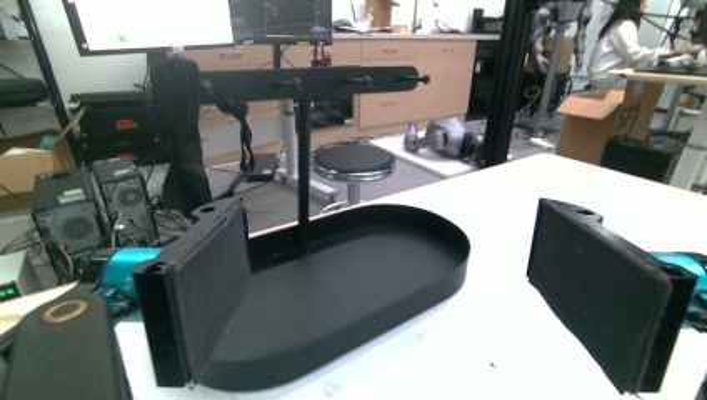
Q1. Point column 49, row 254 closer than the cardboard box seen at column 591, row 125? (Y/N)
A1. Y

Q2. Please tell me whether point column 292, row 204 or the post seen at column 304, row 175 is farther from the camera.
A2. point column 292, row 204

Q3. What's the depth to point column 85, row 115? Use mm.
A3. roughly 2238 mm

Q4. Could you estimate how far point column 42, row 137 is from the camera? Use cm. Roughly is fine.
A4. roughly 205 cm

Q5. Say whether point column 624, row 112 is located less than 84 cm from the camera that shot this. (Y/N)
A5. N

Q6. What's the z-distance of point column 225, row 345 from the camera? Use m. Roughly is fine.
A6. roughly 0.28 m

